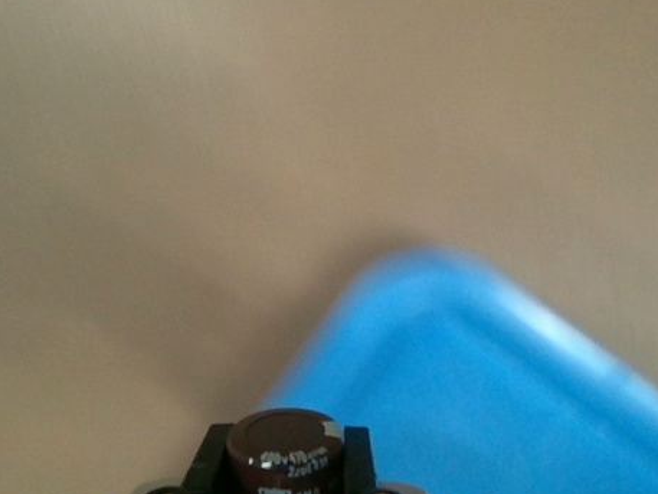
Straight-line distance, the dark brown capacitor located at (285, 491) to the spot at (576, 363)? Give it in centimetres. A rough figure will do. Say it as you would aloud.
Thirteen centimetres
The spot at (173, 350) to the spot at (101, 355), how far? Give it in centimetres. A rough figure will do. Say it as you would aloud.
Three centimetres
So how far away from us is the spot at (173, 350) in this picture? Give it in centimetres. A rough figure will do. Say it as you would aloud.
Twenty-three centimetres
Now determine: the dark brown capacitor located at (285, 491) or the spot at (133, 308), which is farther from the camera?
The spot at (133, 308)
Is the spot at (441, 356) less than 40 centimetres away from where the picture was taken? Return a boolean.
True
what is distance between the spot at (52, 238) and the spot at (441, 356)
Give it in centimetres. A rough figure will do. Say it as you would aloud.
Seventeen centimetres
how much deeper in the frame is the spot at (101, 355) than the spot at (339, 451)
Give it in centimetres. A rough figure will do. Say it as you would aloud.
Ten centimetres
